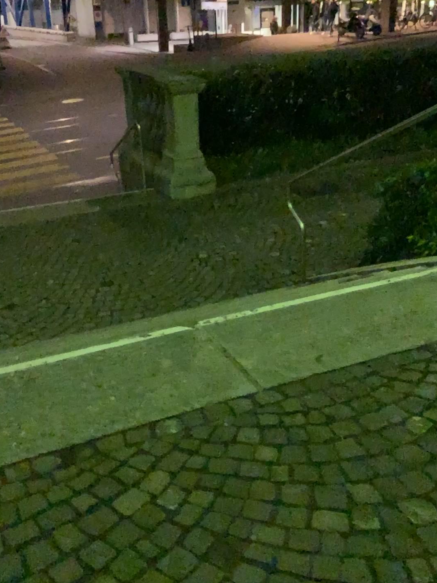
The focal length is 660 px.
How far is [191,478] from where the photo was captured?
216cm

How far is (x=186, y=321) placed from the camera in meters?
3.21

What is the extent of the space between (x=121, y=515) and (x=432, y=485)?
978mm

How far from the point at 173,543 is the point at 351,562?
50cm

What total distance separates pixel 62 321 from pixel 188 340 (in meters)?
2.17

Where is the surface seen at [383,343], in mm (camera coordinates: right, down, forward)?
(734, 232, 2933)

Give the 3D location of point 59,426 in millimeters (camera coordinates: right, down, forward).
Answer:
(-591, 503, 2449)

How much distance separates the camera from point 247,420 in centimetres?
246

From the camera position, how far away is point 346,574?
1779 millimetres

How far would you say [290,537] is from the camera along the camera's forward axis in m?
1.91

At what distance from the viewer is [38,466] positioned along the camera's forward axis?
88.5 inches

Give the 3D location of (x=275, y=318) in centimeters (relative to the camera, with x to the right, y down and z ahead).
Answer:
(28, 13, 320)

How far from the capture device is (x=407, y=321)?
10.2ft

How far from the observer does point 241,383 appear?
2.68 m

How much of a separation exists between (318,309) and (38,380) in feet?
4.58

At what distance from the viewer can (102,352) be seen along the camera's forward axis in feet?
9.69
